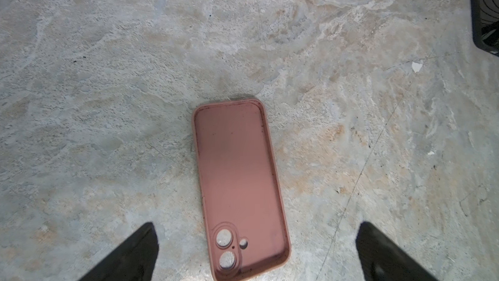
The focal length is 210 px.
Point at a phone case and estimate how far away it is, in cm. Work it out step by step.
Position in the image: (248, 242)
Edge pixels: (202, 197), (279, 186)
Size in the image = √((279 - 202)² + (197 - 186)²) = 78 px
Actual size ≈ 7.6 cm
Depth = focal length · actual size / size in the image = 210 · 7.6 / 78 = 20.5 cm
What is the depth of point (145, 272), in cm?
8.4
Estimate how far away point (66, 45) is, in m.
0.190
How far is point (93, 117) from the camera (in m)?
0.184
